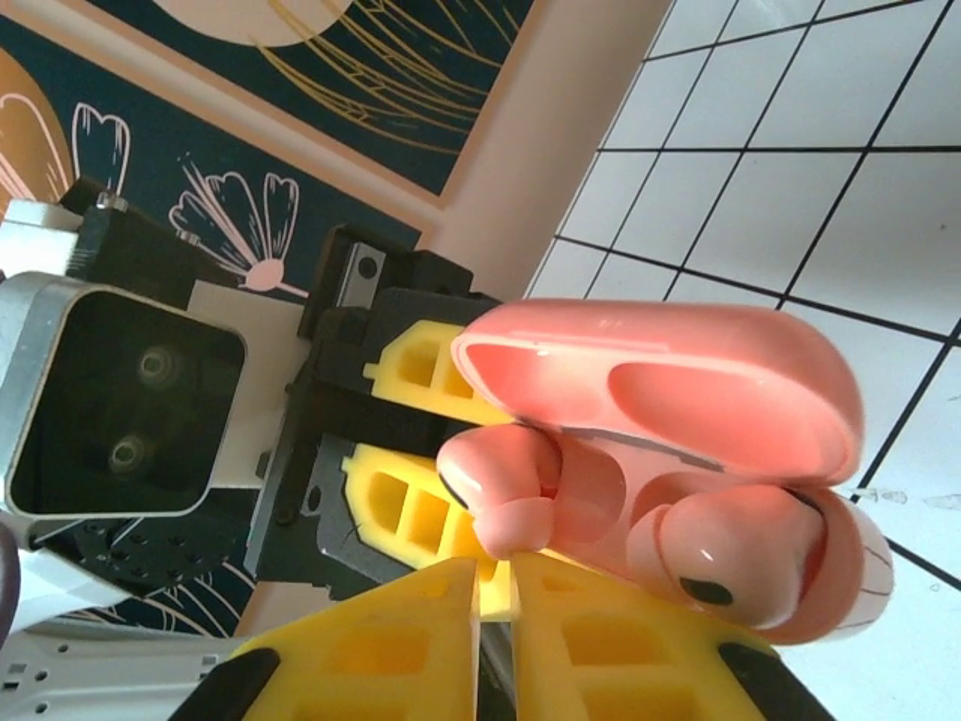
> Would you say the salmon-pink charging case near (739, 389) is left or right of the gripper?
right
